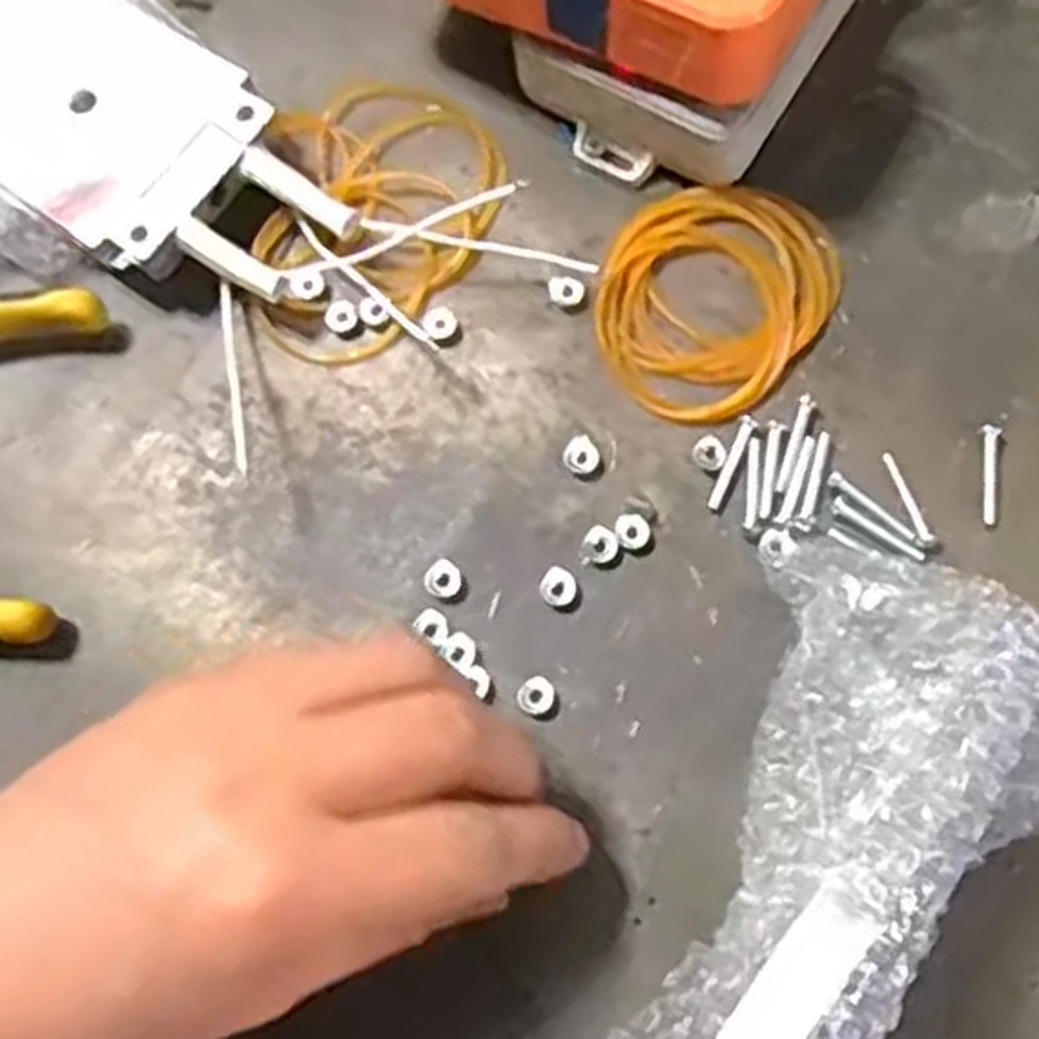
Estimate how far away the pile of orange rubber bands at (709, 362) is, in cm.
33.0
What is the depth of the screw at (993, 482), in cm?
31.5
